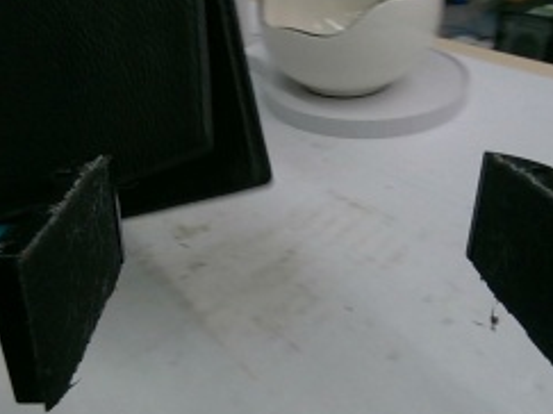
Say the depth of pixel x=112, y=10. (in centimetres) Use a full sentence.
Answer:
Relative to the camera, pixel x=112, y=10 sits at a depth of 16.9 cm.
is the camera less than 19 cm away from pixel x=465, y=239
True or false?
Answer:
false
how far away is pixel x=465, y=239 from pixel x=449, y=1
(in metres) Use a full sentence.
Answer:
The Euclidean distance from pixel x=449, y=1 to pixel x=465, y=239 measures 2.877 m.
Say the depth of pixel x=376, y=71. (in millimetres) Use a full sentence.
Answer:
Along the camera's viewing axis, pixel x=376, y=71 is 355 mm out.
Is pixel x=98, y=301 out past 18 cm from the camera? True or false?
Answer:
false
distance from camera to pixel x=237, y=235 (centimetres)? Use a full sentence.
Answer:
The z-distance from the camera to pixel x=237, y=235 is 28.2 cm.
